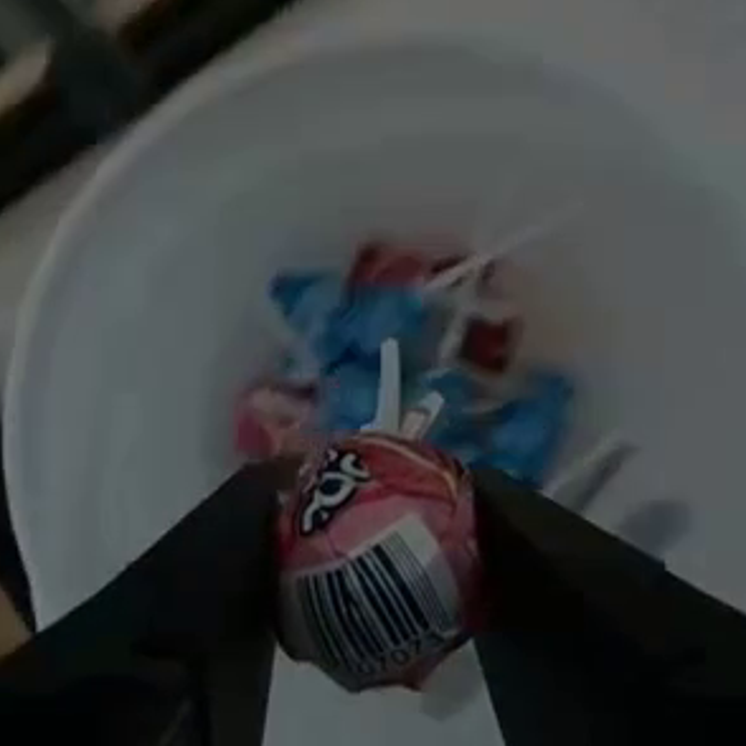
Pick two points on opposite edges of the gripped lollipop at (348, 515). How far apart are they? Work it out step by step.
Actual size ≈ 2.2 cm
Edges: (280, 513), (475, 519)
Size in pixels = √((475 − 280)² + (519 − 513)²) = 195 px
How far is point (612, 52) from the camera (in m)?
0.265
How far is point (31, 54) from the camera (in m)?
0.269
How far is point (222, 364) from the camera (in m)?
0.239
